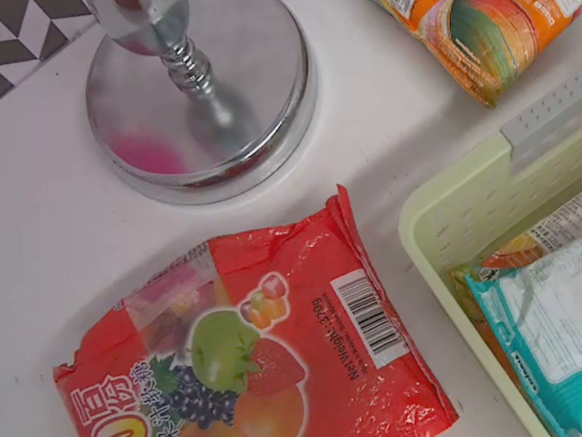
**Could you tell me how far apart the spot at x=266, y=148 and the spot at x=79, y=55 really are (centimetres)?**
Just about 17.3 cm.

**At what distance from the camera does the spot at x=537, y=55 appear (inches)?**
Depth: 13.2 in.

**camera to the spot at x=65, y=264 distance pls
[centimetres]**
Close to 38.5 cm.

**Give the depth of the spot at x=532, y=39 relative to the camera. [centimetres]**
Estimated at 33.0 cm.

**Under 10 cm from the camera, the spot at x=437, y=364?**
no

